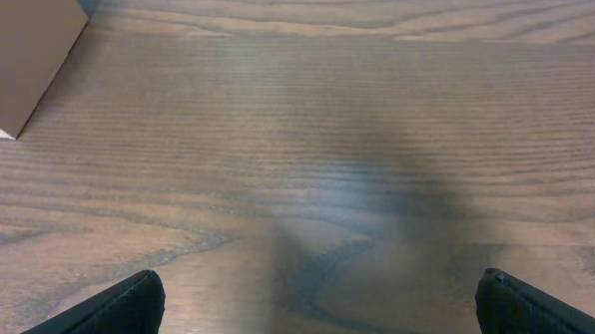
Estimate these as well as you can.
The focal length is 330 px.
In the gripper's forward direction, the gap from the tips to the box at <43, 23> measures 7.9 in.
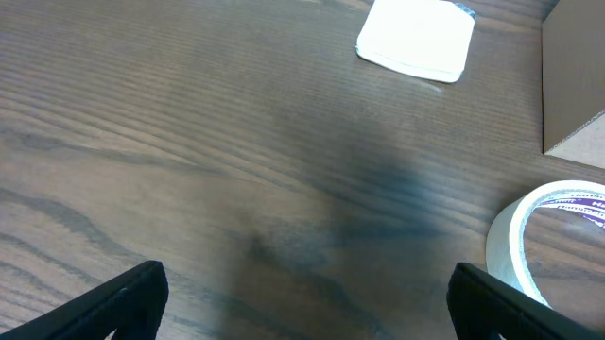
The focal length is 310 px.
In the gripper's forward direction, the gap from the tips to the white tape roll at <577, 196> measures 3.0 in.
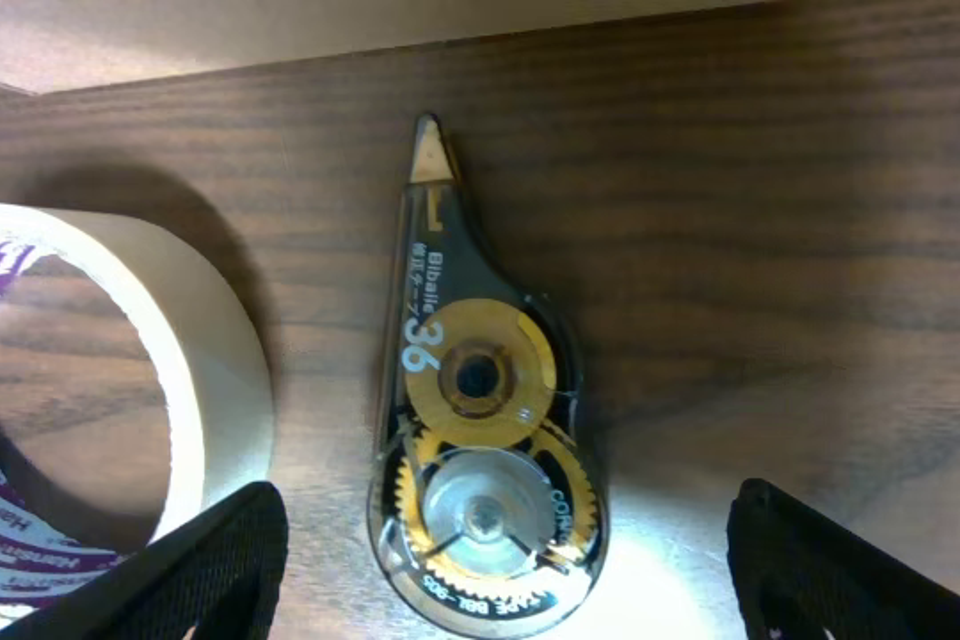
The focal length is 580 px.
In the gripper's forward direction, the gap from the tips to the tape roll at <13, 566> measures 0.9 in.
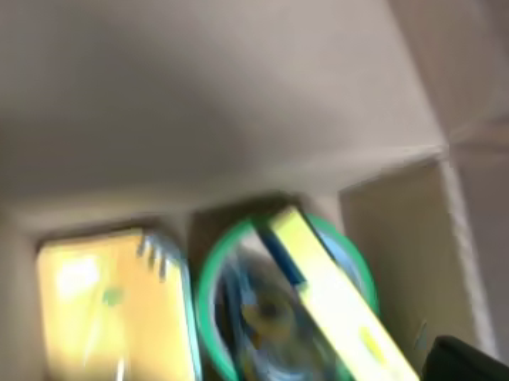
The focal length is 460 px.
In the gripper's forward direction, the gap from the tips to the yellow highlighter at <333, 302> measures 3.9 in.
